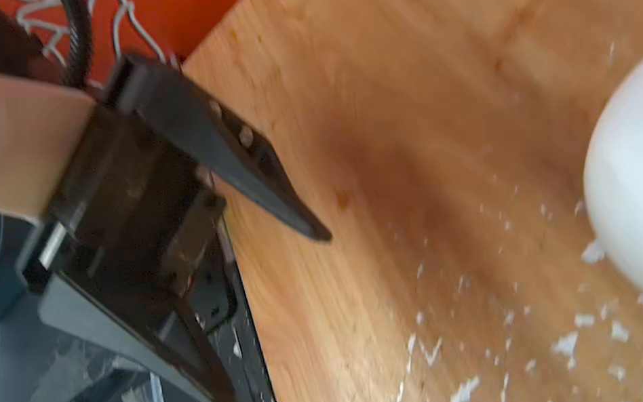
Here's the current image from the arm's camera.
Prompt: From the camera, how far is the surface at column 170, row 259? Give it in mm. Number only.
Response: 195

Prompt: How much distance separates the camera from the surface at column 332, row 55? Give it in mm. Number only.
Response: 458

Prompt: Camera distance of the surface at column 640, row 240? Give it in mm. Number only.
Response: 185

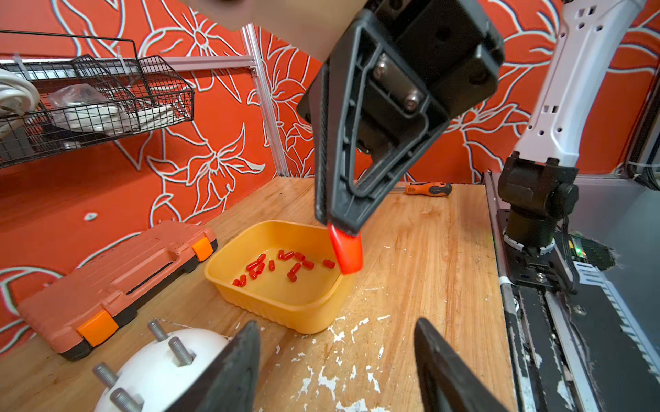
Prompt: From the camera, how far is the screws at column 180, row 351? Give it in mm. Number only.
Response: 193

Prompt: How much distance separates the camera from the surface at column 135, row 275? Give it in mm. Number only.
Response: 423

Prompt: Camera distance of the surface at column 410, row 87? Give it in mm. Number only.
Response: 113

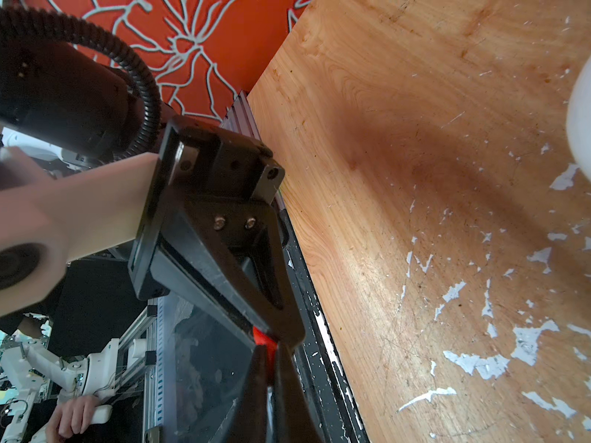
Prompt: From the camera, how far is the surface at column 467, row 416? Give it in mm. Number only.
Response: 200

Prompt: How much distance separates the camera from the sleeve at column 264, row 342? Give it in mm. Number only.
Response: 96

Prompt: Camera distance of the surface at column 197, row 254? Give it in mm. Number only.
Response: 106

